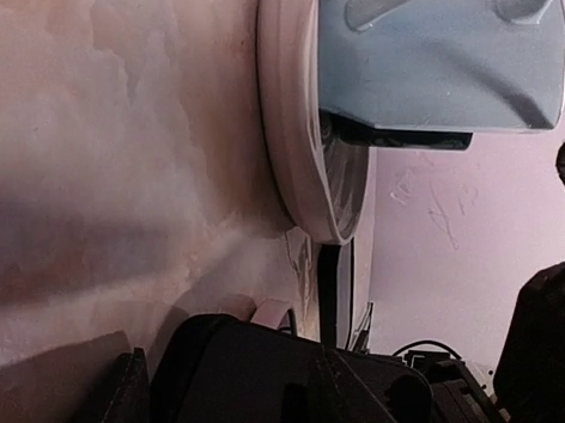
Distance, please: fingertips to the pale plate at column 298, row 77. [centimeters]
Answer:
9.7
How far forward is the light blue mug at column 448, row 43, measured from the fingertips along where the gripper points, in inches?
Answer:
2.9
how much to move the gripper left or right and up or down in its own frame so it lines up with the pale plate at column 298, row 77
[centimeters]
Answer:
2.6 to the right; 5.1 up
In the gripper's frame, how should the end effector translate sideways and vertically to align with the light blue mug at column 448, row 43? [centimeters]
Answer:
8.0 to the right; 6.7 up
